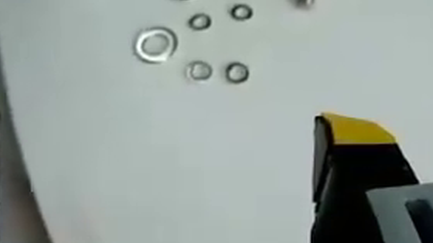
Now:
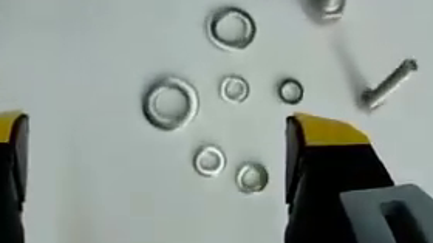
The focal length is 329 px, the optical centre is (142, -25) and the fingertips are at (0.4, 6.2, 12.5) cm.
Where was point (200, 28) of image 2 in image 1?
out of view
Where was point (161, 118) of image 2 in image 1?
[149, 56]
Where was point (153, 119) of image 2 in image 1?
[143, 58]
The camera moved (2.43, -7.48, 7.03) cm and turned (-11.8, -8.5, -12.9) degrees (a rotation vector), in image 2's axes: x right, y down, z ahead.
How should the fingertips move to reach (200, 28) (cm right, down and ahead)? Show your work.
Same point in image 1: out of view, so can't triangulate
Depth ≈ 23.2 cm
Right of the camera = (x - centre x) × depth / focal length = (200 - 142) × 23.2 / 329 = 4.1 cm
Down from the camera = (y - centre y) × depth / focal length = (28 - (-25)) × 23.2 / 329 = 3.7 cm
Offset = (right, down, depth) - fingertips = (4.1, 3.7, 23.2) - (0.4, 6.2, 12.5) = (3.7, -2.5, 10.7) cm
If I closed now, would that point be between the fingertips? no
